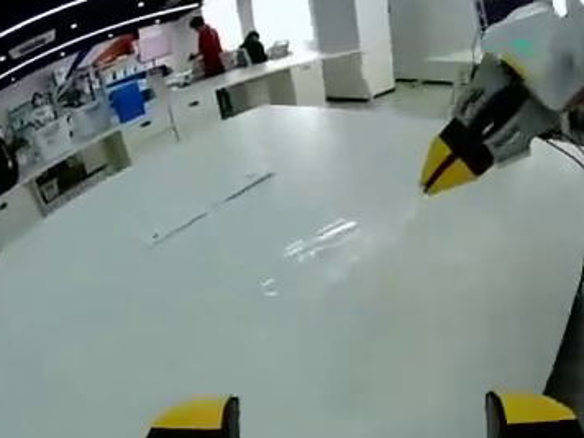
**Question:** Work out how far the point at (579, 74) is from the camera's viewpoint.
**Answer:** Approximately 0.148 m

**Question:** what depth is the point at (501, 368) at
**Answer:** Approximately 0.241 m

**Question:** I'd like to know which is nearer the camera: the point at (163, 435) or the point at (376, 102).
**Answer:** The point at (163, 435)

